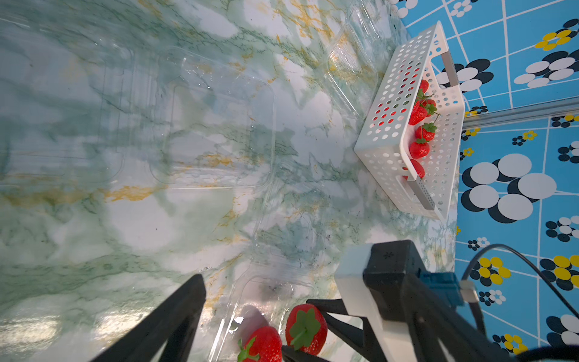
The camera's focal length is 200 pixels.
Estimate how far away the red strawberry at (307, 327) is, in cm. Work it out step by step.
Actual span ≈ 3.7 cm
Edges: (287, 322), (326, 333)
Apparent span = sqrt((326 - 287)^2 + (333 - 322)^2) = 41 px
Distance from the camera = focal length * actual span / apparent span = 200 * 3.7 / 41 = 18.0 cm
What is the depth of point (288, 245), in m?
0.25
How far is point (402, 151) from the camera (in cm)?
26.3
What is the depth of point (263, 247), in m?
0.23
